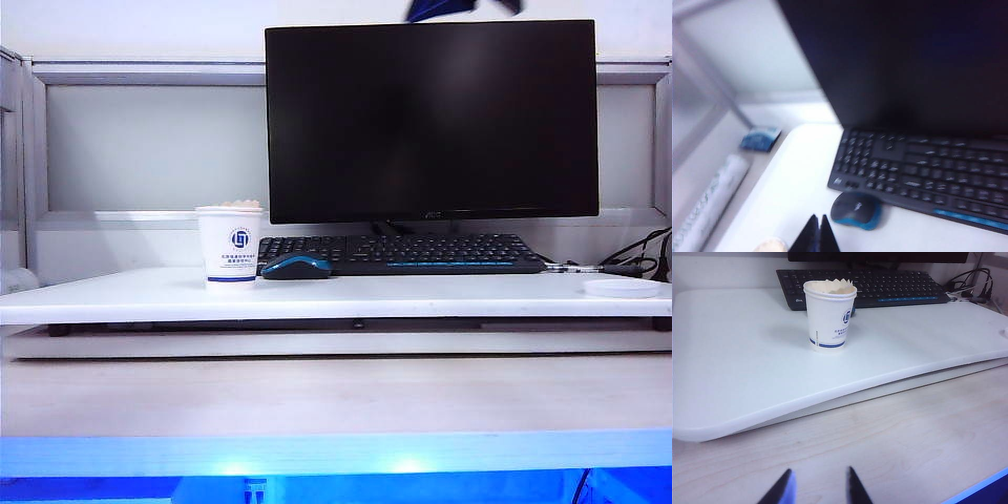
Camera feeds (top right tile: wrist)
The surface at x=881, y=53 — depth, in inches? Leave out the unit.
12.0
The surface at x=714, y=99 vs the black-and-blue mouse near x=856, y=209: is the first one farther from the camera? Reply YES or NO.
YES.
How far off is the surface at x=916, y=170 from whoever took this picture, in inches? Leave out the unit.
16.0
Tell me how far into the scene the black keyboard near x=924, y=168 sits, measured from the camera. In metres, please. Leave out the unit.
0.401
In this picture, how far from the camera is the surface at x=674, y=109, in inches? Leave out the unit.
25.2
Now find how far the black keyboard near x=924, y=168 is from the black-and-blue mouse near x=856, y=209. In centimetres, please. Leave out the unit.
13.4
